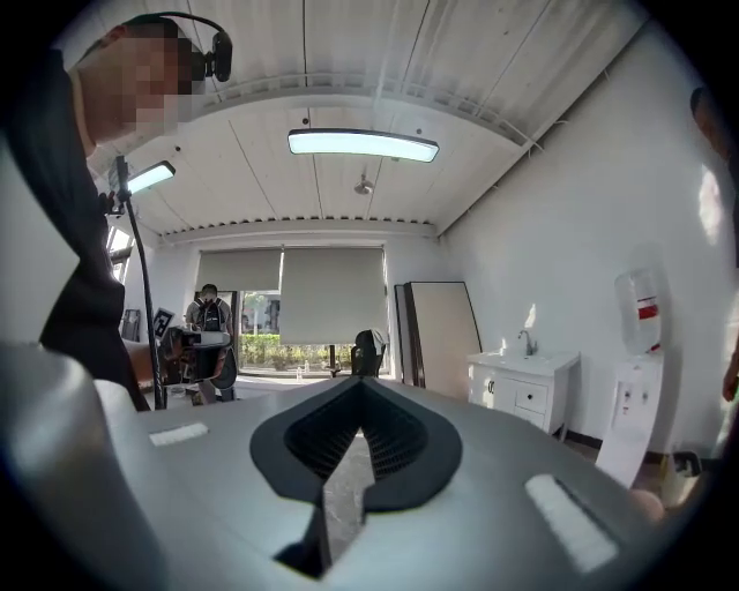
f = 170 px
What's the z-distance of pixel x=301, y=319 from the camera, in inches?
roughly 99.7 in
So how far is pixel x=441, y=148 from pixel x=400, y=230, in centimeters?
roughly 149.0 cm
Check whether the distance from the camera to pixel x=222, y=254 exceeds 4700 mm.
no
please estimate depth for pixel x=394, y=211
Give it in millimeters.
roughly 2548 mm
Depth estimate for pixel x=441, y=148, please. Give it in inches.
roughly 55.2 in
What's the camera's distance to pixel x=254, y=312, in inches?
roughly 98.7 in
